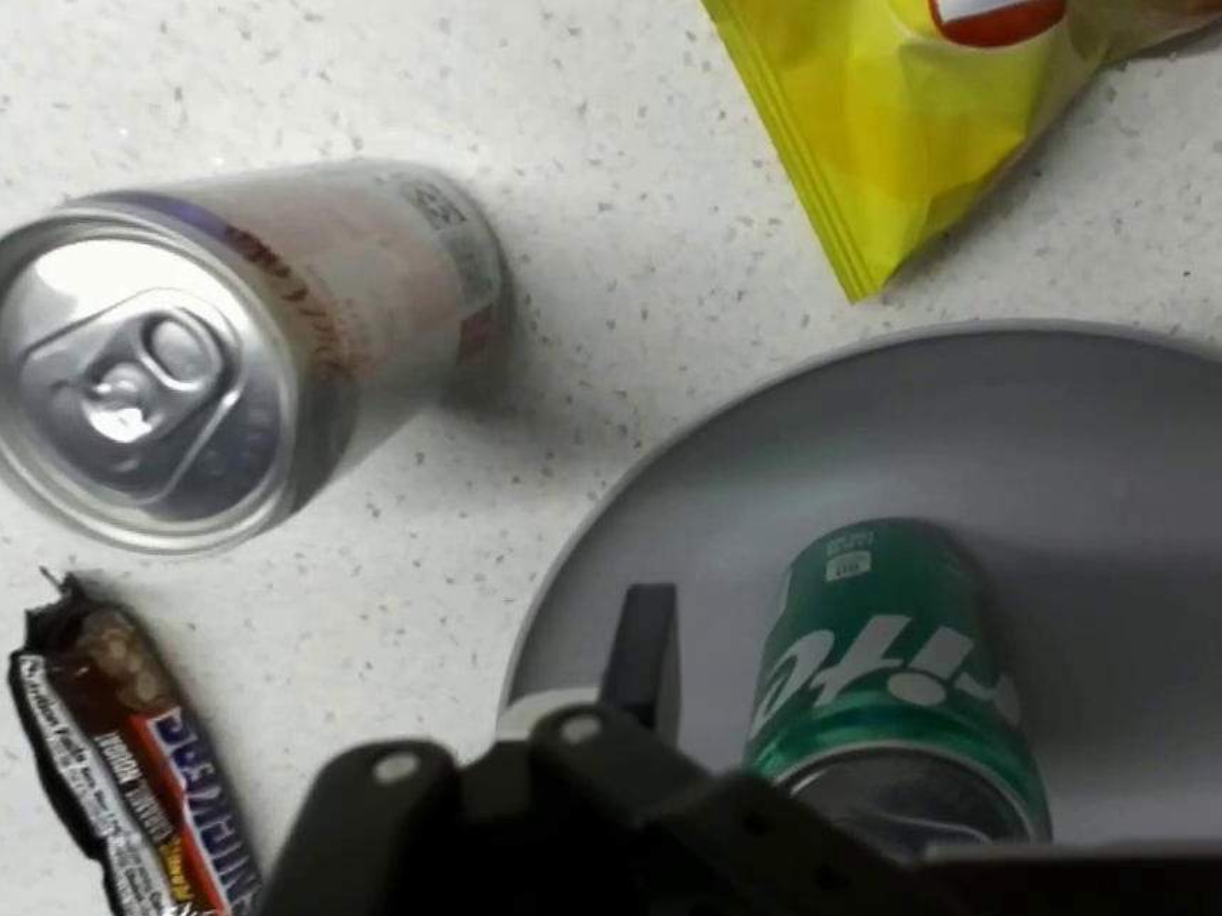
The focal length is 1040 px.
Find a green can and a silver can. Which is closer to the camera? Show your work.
Green can: pixel (896, 688), depth ≈ 18.2 cm
Silver can: pixel (226, 350), depth ≈ 15.3 cm
Depths: 15.3 < 18.2
Answer: silver can
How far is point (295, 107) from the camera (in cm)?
24.0
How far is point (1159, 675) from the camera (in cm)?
27.9
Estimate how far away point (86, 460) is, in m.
0.158
